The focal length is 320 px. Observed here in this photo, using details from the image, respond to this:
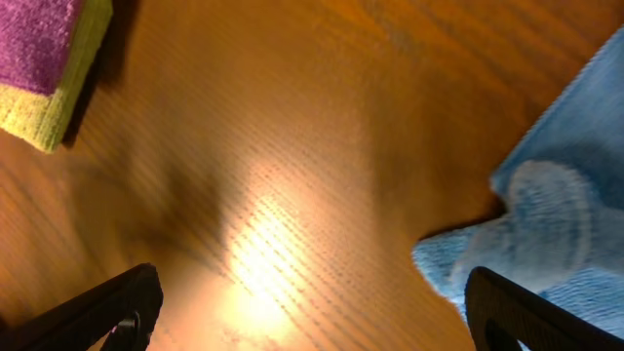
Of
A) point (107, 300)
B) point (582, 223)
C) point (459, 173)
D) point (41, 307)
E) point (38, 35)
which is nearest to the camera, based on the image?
point (107, 300)

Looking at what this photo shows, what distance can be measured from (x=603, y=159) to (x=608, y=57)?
0.05 m

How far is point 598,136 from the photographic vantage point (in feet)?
0.50

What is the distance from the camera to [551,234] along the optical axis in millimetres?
145

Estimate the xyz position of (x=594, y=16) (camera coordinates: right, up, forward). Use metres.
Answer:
(0.137, 0.076, 0.151)

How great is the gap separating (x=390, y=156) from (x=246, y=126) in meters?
0.10

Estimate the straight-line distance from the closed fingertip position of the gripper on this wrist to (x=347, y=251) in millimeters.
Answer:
102

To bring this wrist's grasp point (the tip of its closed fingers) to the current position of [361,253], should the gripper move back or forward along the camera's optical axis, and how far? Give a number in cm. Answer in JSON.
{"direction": "forward", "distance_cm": 9.6}

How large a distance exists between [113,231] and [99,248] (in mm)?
21

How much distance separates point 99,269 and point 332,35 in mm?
254

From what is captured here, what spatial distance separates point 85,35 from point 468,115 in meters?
0.26

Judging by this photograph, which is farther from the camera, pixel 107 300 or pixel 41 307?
pixel 41 307

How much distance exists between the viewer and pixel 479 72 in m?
0.17

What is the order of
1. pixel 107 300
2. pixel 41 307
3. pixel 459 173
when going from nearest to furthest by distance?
pixel 107 300
pixel 459 173
pixel 41 307

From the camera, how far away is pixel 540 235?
0.15 m

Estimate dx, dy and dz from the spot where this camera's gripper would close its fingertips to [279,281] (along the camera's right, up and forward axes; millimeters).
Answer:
(-20, -36, 113)

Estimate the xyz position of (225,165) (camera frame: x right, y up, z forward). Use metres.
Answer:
(-0.057, 0.006, 0.216)

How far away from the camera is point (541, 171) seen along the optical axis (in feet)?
0.49

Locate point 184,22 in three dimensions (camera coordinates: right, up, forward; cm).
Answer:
(-8.7, 10.6, 21.9)

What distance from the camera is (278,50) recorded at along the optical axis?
20.0 cm

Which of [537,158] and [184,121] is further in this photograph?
[184,121]

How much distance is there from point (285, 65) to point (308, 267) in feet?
0.42

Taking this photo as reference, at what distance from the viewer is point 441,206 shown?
17.6 cm

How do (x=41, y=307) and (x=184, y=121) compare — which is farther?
(x=41, y=307)

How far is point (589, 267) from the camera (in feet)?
0.50

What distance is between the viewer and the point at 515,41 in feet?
0.53

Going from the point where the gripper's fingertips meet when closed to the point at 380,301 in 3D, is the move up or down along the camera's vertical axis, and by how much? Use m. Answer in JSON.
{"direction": "down", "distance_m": 0.041}
